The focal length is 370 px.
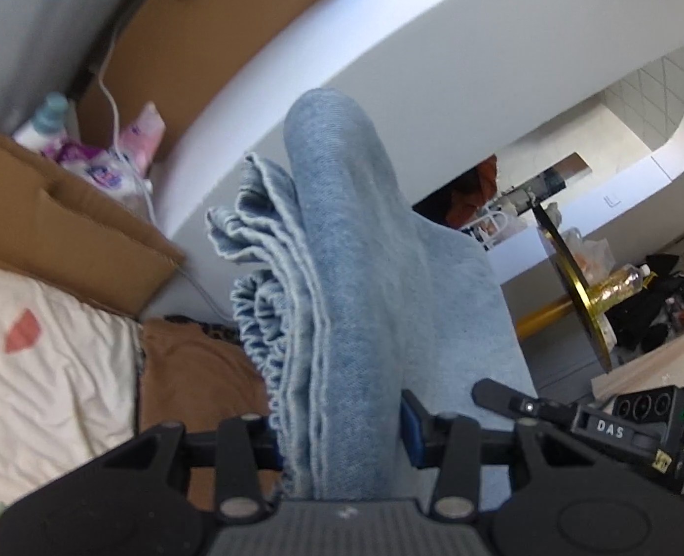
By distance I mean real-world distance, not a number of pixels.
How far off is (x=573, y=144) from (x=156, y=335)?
124.04 inches

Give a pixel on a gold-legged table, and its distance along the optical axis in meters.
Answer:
[578,292], 0.778 meters

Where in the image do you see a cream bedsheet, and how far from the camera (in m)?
(40, 361), 0.377 m

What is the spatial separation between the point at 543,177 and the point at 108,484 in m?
3.272

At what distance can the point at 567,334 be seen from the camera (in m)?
2.188

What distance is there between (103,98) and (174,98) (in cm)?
15.2

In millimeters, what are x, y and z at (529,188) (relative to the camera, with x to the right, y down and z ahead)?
(1576, -791, 2750)

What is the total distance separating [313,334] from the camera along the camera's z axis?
0.116 meters

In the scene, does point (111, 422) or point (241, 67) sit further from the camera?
point (241, 67)

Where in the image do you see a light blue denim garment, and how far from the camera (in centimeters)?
(346, 282), 11.7 centimeters

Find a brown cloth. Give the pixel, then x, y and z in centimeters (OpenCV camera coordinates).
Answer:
[193,361], at (-20.9, 11.3, 47.5)

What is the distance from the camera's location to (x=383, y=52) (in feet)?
1.037

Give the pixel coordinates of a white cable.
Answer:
(113, 104)

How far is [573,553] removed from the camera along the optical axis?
40 mm

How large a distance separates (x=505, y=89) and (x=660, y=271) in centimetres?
236.8

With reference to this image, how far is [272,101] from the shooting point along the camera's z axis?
1.396 ft

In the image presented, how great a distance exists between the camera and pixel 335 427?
101 mm

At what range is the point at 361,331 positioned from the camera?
11.2 centimetres

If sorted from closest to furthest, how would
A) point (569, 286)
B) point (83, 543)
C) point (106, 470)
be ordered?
point (83, 543)
point (106, 470)
point (569, 286)

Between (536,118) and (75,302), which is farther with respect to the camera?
(75,302)

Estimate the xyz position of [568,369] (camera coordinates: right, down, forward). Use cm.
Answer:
(156.0, 59.3, 211.4)

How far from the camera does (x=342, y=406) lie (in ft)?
0.341
